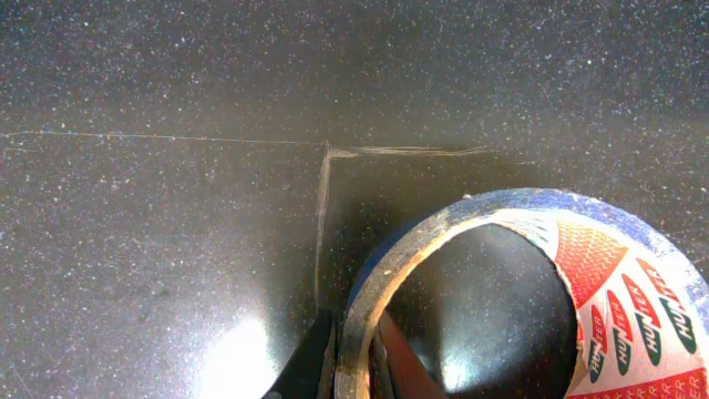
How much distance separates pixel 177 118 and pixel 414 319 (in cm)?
11.7

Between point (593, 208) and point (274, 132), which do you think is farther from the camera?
point (274, 132)

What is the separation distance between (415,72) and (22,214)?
0.16 meters

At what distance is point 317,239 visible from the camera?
13.3cm

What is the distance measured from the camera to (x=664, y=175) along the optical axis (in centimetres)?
13.2

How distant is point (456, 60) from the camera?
0.455 feet

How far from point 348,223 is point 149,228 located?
0.07 m

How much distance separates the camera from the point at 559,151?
0.440 feet

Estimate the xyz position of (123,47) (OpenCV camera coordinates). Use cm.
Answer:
(-9.1, -6.2, 14.4)

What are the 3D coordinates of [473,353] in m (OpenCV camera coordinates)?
(0.043, 0.053, 0.127)

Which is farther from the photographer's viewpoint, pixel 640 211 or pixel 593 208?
pixel 640 211

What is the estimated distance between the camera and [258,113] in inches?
5.47

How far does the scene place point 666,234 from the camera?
13.0 cm

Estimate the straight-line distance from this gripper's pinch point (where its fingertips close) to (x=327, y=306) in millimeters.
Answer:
33

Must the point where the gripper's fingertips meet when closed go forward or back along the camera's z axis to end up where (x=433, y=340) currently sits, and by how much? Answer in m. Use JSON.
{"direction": "forward", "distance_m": 0.029}

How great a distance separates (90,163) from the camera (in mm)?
139

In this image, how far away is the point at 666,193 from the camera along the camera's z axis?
0.13 meters

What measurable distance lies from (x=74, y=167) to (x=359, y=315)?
128mm

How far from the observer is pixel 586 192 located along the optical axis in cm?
13.2

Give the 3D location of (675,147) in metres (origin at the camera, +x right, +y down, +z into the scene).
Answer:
(0.119, -0.020, 0.133)

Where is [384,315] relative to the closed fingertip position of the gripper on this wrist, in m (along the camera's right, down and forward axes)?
(0.008, -0.003, -0.010)

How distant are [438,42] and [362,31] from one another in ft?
0.10

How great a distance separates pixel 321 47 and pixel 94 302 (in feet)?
0.42

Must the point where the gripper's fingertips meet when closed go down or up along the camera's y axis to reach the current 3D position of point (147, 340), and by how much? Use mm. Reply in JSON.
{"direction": "down", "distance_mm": 20}

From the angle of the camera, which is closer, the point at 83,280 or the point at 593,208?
the point at 593,208
